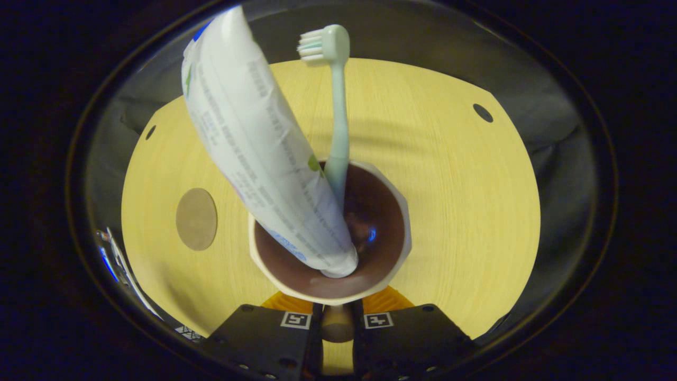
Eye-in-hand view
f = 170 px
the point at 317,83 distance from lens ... 20.8 centimeters
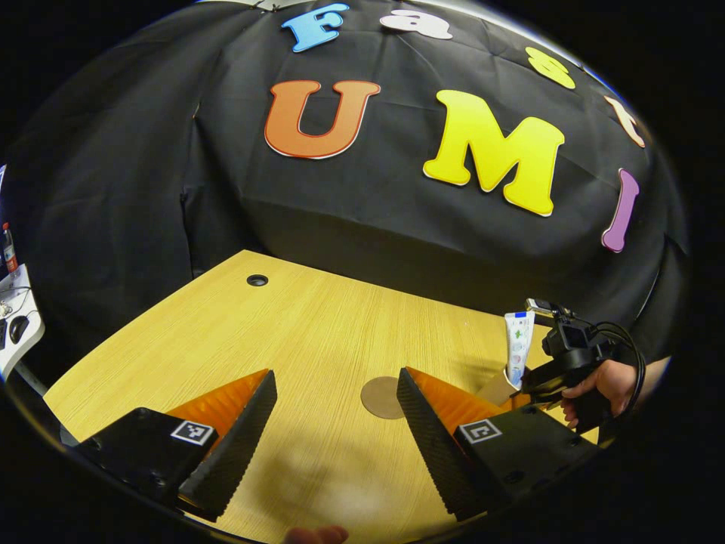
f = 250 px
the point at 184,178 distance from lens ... 52.8 centimeters
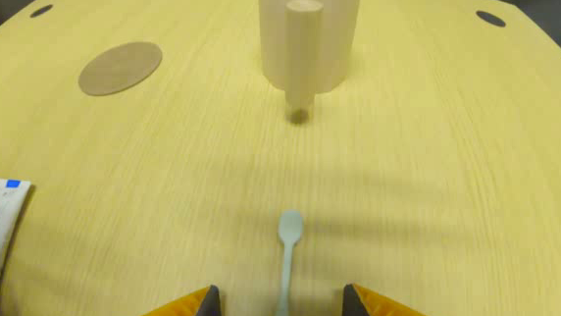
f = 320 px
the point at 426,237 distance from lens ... 17.9 centimeters
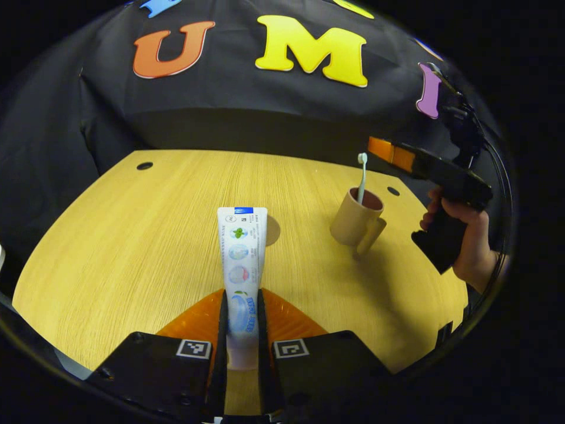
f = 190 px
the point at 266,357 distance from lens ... 6.1 centimeters
